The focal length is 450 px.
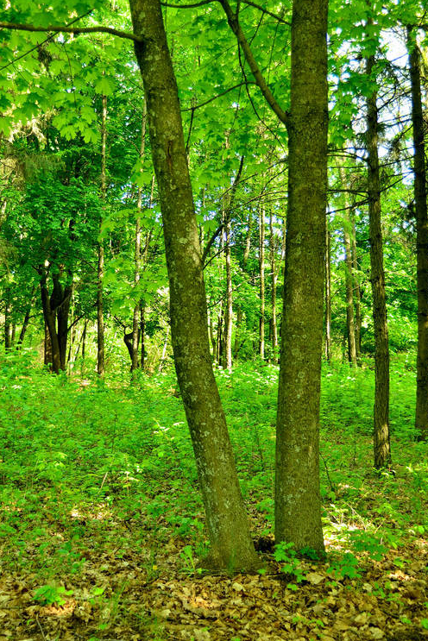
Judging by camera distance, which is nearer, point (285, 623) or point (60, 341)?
point (285, 623)

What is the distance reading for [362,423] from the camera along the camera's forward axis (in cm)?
1078

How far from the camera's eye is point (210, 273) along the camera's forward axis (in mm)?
20815

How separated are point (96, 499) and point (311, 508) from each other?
2.99 m

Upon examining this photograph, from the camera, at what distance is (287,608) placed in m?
3.43

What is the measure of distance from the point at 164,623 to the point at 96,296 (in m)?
19.2

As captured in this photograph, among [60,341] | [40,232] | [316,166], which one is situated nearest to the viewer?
[316,166]

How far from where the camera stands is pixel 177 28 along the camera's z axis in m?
5.06

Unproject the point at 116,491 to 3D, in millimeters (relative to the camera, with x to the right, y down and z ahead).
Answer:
(-1323, 2329, 6248)

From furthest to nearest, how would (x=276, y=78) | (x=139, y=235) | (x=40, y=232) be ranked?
1. (x=40, y=232)
2. (x=139, y=235)
3. (x=276, y=78)

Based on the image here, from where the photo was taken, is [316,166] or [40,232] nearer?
[316,166]

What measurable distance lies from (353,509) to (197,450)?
2.46 meters

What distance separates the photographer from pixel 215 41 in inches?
197

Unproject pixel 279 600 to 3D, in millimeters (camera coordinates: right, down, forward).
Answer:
(504, 2147, 3516)

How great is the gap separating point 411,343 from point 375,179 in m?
23.7

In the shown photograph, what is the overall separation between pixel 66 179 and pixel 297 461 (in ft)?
58.3

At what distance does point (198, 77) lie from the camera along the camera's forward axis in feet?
17.3

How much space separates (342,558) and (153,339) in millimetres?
20594

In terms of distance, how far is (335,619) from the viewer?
334 centimetres

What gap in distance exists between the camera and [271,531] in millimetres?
4778

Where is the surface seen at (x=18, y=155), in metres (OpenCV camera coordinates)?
(-6.11, -5.17, 13.85)

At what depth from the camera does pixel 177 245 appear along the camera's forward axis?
3734mm

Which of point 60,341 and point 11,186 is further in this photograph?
point 60,341
